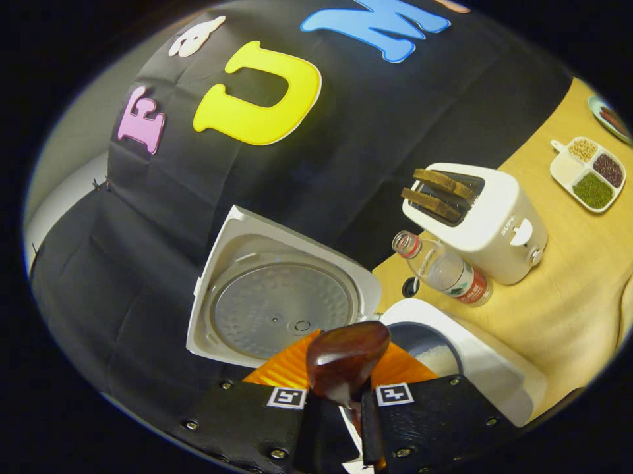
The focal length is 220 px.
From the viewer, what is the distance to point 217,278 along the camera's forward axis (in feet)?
0.664

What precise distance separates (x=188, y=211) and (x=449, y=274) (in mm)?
752

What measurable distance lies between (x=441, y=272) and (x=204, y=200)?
0.663 meters

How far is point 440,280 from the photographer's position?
0.768 ft

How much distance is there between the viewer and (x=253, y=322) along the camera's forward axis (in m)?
0.231

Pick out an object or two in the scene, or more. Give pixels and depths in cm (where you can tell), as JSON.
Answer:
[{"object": "cooker", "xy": [488, 368], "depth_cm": 10.0}, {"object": "small bottle", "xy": [445, 270], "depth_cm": 22.6}, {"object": "wooden table", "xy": [573, 296]}, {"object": "white toaster", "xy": [481, 220], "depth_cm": 19.0}]

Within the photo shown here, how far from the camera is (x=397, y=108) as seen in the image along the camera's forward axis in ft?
1.169

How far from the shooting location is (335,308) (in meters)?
0.259

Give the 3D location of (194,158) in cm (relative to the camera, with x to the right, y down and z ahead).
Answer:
(-37.2, -26.3, 51.7)

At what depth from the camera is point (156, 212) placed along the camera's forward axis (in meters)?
0.637

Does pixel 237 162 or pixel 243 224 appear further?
pixel 237 162

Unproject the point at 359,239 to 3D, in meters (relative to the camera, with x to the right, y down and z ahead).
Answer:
(0.124, 0.010, 0.601)

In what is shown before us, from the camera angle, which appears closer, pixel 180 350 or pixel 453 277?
pixel 453 277

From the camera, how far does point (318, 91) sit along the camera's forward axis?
1.173ft

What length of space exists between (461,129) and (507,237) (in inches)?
13.97

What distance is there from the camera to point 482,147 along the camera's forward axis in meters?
0.351

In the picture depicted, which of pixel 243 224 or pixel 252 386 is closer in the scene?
pixel 252 386

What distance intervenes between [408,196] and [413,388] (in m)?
0.309
